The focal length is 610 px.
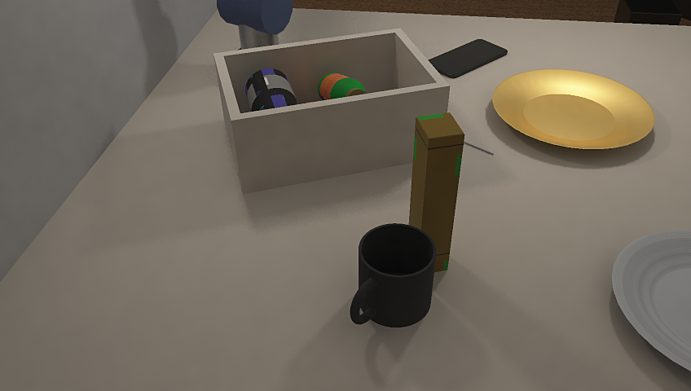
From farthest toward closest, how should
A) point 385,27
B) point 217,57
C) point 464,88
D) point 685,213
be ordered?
1. point 385,27
2. point 464,88
3. point 217,57
4. point 685,213

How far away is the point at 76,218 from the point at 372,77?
0.504 m

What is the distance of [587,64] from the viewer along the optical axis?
3.732ft

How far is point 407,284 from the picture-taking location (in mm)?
626

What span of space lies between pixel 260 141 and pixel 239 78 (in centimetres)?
18.6

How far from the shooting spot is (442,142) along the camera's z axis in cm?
61.2

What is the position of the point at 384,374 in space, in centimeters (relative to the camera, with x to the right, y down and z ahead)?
(3.9, 18.2, 62.2)

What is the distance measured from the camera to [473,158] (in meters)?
0.912

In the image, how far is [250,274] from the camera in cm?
73.4

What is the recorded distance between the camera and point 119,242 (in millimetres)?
781

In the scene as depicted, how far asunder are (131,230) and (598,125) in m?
0.716

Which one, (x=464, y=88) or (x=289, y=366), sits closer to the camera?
(x=289, y=366)

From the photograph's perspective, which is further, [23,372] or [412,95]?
[412,95]

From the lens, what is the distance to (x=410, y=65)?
937 mm

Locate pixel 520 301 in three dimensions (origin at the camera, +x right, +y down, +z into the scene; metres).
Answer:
(0.198, 0.120, 0.694)

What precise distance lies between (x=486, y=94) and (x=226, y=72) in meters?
0.451

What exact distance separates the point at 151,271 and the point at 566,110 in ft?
2.276

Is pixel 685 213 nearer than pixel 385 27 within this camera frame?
Yes

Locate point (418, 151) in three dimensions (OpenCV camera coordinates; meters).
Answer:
(0.077, -0.046, 0.648)

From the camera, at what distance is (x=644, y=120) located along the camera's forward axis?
94.9 centimetres

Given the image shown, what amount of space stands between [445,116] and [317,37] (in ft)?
2.220

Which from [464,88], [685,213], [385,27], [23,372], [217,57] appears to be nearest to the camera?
[23,372]

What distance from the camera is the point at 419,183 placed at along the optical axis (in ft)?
2.174
